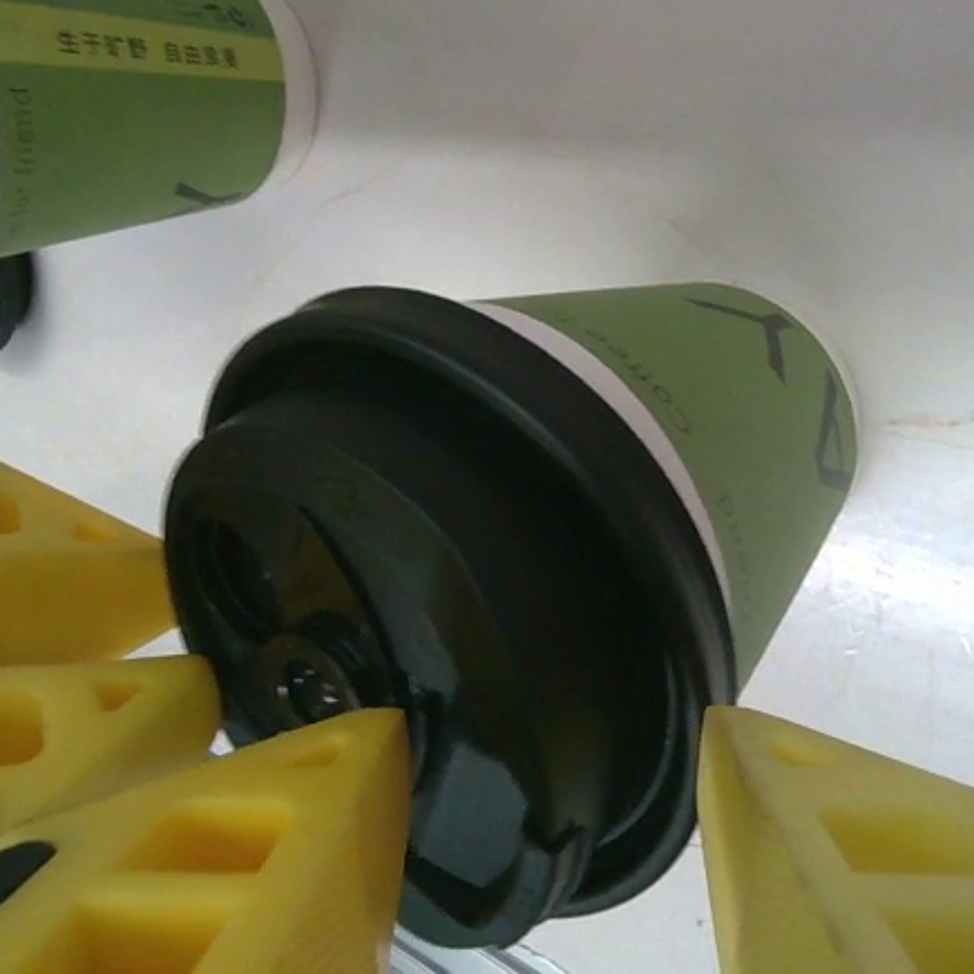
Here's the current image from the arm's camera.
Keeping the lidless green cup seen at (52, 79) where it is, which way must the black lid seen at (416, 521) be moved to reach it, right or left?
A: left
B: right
A
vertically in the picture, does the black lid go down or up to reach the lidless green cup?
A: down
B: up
B
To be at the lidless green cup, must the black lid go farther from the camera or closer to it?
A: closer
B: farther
B
